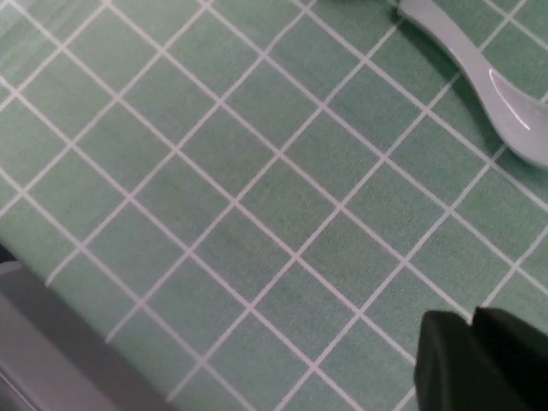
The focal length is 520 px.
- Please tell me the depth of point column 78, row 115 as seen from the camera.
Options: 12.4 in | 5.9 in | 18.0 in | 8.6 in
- 12.4 in
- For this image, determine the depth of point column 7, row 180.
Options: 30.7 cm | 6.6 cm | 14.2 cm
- 30.7 cm
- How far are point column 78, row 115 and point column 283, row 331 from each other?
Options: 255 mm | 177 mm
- 177 mm
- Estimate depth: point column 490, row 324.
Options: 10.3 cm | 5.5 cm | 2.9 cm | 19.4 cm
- 10.3 cm
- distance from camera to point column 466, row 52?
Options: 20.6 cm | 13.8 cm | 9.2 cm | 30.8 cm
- 30.8 cm
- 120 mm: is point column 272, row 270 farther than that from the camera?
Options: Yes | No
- Yes
